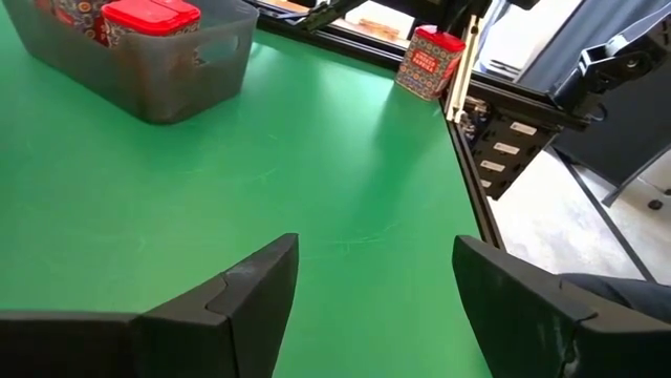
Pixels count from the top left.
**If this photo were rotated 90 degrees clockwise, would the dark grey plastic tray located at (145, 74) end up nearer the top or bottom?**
top

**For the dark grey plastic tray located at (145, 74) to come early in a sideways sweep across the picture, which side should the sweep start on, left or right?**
left

